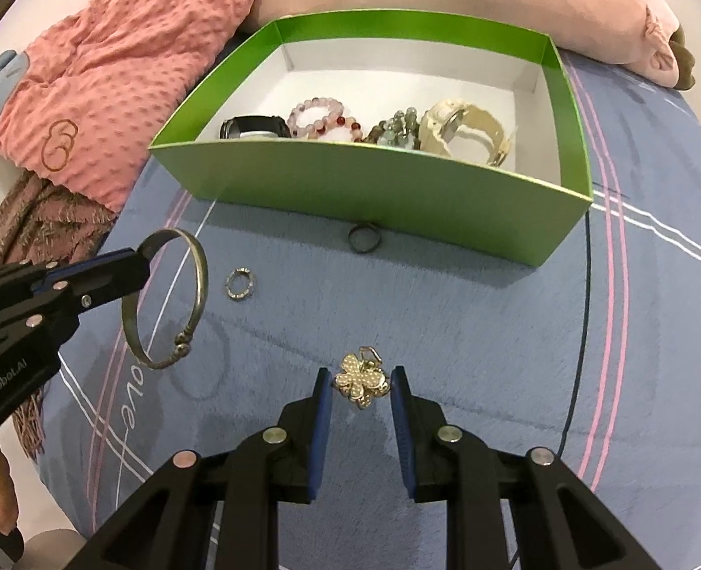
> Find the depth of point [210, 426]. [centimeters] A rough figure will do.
17
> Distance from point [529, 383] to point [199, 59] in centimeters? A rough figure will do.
52
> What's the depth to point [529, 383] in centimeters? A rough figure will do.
15
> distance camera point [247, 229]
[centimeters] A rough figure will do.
22
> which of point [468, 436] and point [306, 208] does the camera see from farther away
point [306, 208]
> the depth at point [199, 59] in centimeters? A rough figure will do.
31
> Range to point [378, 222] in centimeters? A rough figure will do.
19
